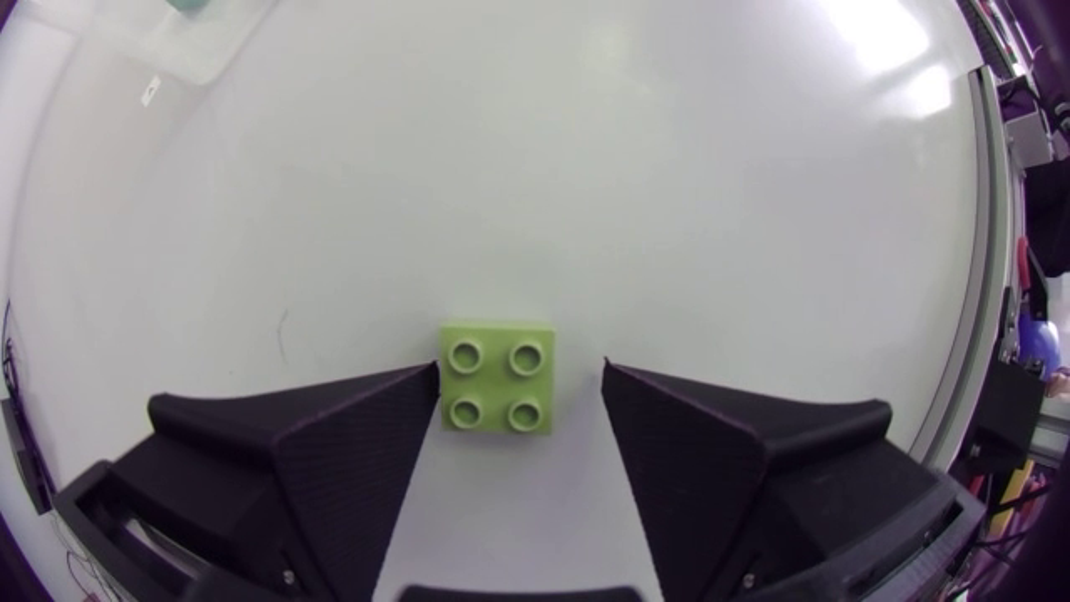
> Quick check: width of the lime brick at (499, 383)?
Around 3.2 cm
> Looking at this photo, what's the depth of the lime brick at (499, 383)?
Around 10.3 cm
